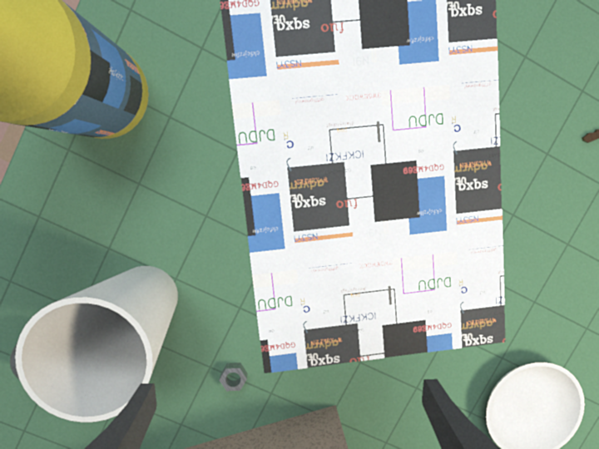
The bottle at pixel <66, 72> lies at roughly 191 millimetres from the camera.
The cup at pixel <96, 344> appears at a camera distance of 280 millimetres.
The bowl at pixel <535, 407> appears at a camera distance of 366 millimetres.
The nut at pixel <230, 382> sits 340 millimetres from the camera.
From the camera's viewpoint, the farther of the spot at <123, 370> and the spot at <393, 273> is the spot at <393, 273>.
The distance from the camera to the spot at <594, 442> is 380 millimetres.
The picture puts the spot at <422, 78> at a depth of 323 millimetres.
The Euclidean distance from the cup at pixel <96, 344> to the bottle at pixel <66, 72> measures 178 millimetres.
